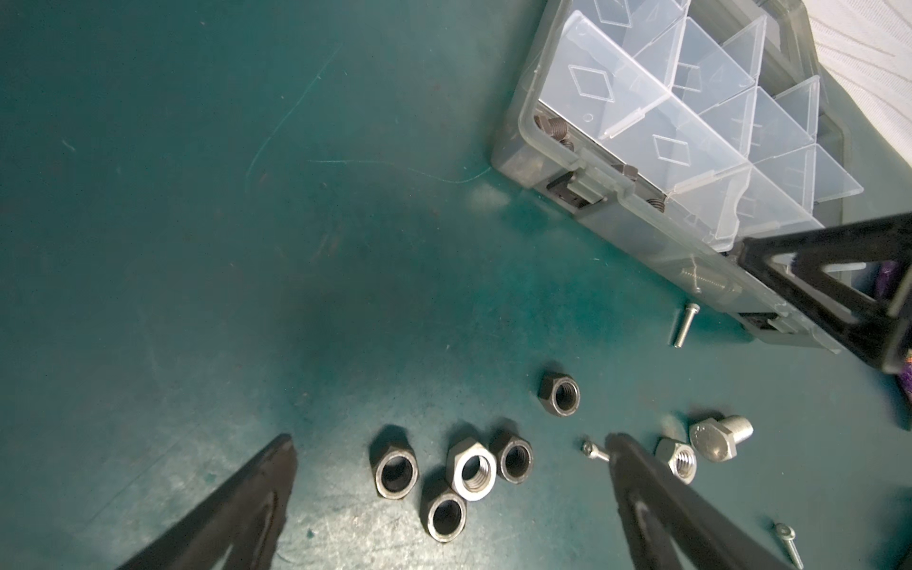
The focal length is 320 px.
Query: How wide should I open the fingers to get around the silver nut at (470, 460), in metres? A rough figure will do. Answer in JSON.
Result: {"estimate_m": 0.03}
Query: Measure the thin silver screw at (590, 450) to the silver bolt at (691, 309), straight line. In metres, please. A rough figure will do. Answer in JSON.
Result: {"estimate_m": 0.13}
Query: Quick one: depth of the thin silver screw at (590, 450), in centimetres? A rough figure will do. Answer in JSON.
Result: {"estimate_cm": 20}
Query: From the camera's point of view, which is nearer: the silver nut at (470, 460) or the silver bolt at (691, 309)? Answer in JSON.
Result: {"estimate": "silver nut"}
